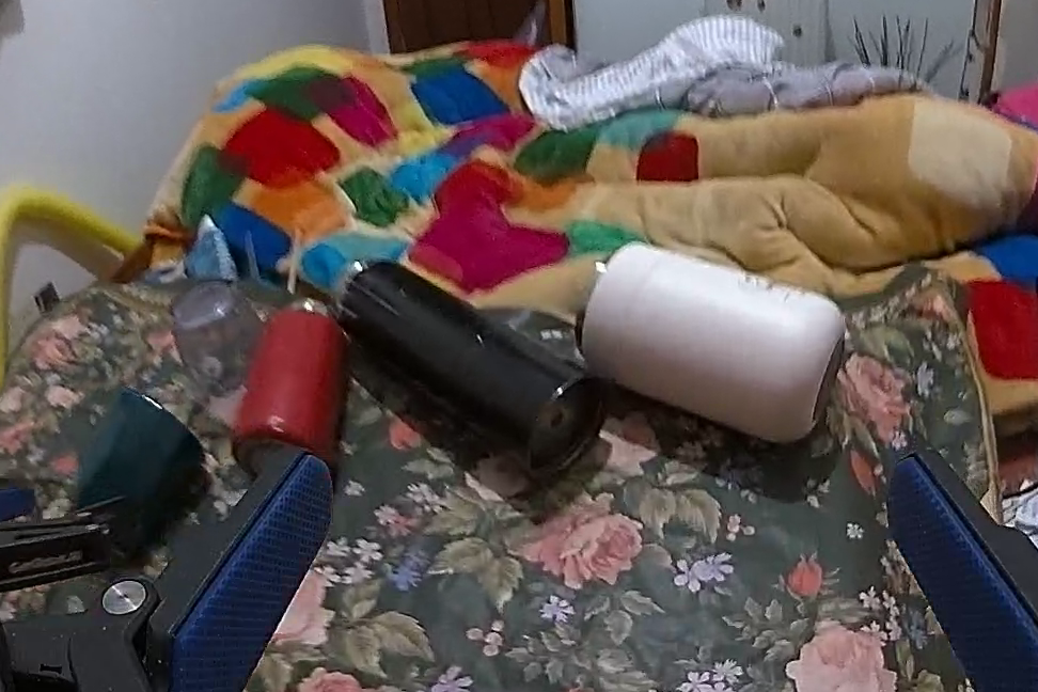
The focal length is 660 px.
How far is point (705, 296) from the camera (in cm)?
34.5
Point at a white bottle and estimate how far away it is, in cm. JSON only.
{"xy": [739, 349], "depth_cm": 32.7}
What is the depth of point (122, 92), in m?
1.354
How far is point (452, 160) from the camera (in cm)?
90.0
